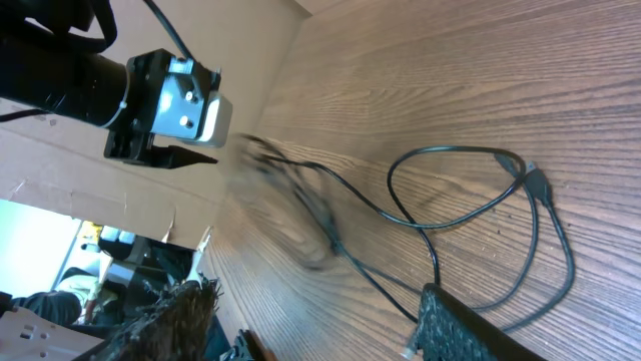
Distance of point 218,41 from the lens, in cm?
Approximately 90.9 centimetres.
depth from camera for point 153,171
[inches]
About 34.7 inches from the camera.
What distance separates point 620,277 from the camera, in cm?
About 23.9 centimetres from the camera.
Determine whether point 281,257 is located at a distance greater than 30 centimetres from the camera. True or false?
true
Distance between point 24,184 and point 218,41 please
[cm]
Approximately 59.1 centimetres.
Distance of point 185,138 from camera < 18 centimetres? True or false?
false
